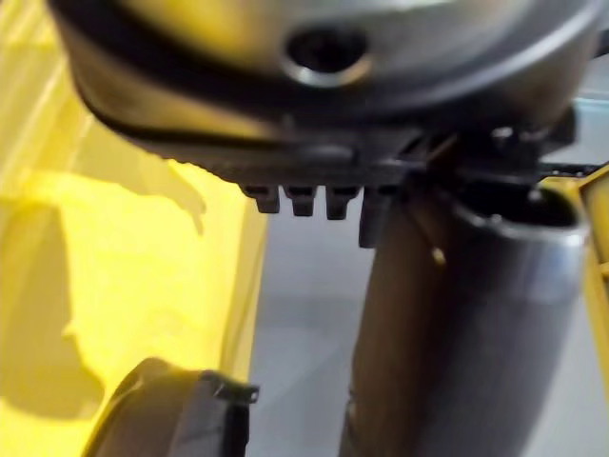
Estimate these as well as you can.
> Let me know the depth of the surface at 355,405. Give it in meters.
0.062 m
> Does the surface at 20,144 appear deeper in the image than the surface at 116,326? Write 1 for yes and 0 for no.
0
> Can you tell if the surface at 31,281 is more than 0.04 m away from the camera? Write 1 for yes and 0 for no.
1
